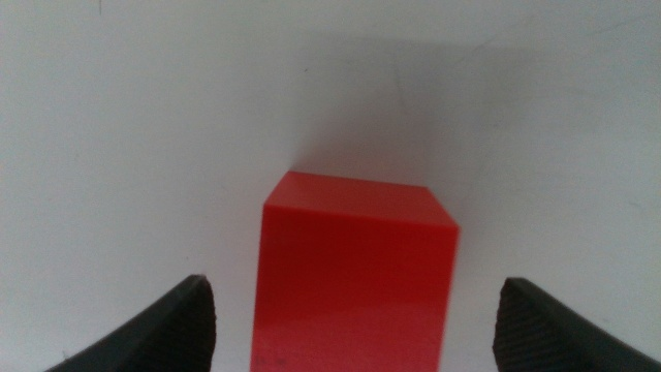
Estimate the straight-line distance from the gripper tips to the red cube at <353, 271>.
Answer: approximately 1.0 centimeters
